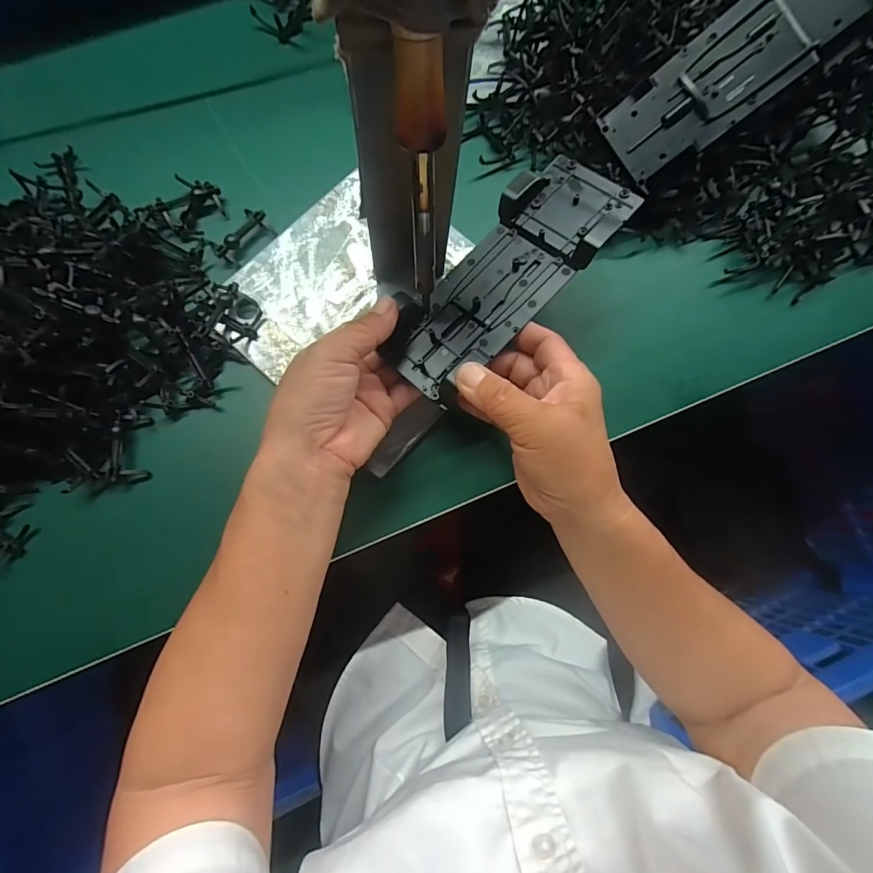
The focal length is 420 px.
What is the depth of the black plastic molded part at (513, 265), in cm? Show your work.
Endpoints: (596, 173), (409, 383)
Physical size ≈ 18.7 cm
Apparent size = √((596 - 409)² + (383 - 173)²) = 281 px
Distance from the camera = focal length · physical size / apparent size = 420 · 18.7 / 281 = 28.0 cm
